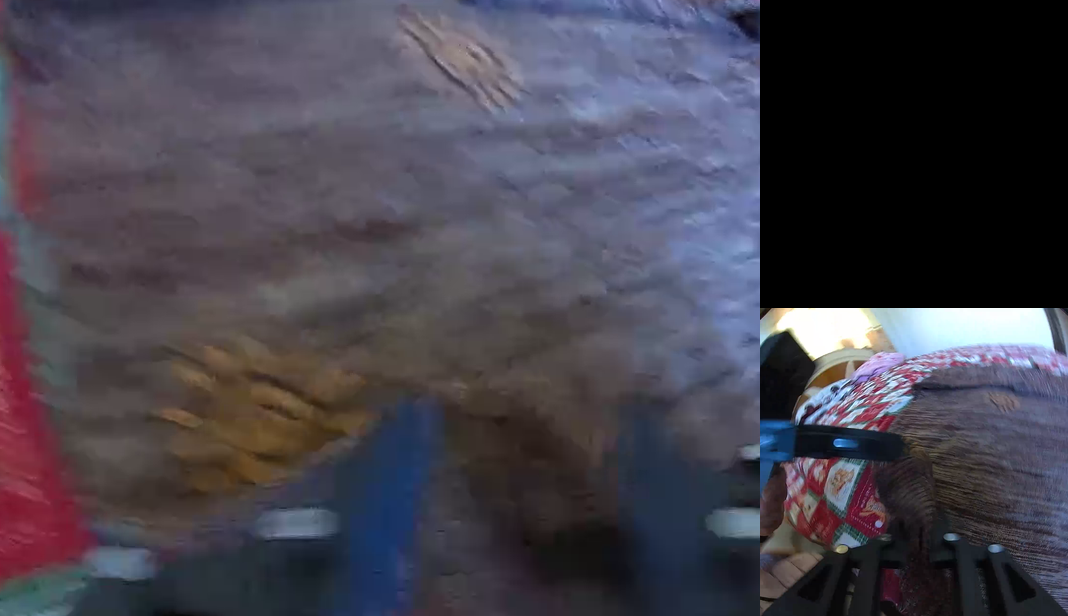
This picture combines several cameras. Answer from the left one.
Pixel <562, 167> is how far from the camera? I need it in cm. Close to 21.9 cm.
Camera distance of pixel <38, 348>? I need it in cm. Approximately 14.7 cm.
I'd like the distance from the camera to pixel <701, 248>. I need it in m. Estimated at 0.225 m.
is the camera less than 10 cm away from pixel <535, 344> No
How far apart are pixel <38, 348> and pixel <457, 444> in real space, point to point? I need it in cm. That's roughly 12.2 cm.
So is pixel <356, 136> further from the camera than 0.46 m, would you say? No
